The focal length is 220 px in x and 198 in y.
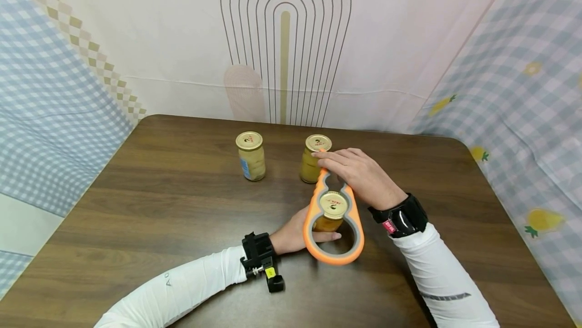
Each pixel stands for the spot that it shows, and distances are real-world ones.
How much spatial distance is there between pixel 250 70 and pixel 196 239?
1.426ft

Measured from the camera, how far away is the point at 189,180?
53.8cm

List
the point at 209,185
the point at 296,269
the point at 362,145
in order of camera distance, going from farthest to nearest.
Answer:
the point at 362,145 → the point at 209,185 → the point at 296,269

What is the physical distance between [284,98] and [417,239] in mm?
461

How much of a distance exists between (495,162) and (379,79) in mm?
381

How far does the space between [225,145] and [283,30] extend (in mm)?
345

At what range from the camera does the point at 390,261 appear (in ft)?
1.429

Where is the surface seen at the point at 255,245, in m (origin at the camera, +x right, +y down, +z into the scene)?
(-0.061, 0.160, 0.387)

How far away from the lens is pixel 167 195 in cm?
50.9

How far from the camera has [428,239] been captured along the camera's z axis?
33.0cm

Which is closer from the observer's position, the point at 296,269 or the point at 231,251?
the point at 231,251

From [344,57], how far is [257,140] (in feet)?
0.920

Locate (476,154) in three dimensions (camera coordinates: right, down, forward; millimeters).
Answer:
(529, -32, 613)

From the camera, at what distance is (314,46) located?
1.507 feet

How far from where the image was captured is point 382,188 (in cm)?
35.3

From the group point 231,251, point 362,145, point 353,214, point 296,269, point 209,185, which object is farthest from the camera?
point 362,145

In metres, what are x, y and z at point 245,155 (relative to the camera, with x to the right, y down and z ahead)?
(-0.094, -0.021, 0.468)

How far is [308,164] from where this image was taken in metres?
0.493

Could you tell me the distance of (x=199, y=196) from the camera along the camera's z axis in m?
0.513

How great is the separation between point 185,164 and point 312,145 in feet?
1.124

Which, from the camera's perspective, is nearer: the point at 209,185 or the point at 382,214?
the point at 382,214

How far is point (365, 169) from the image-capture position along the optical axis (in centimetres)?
36.4

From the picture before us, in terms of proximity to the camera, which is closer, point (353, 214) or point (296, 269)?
point (353, 214)
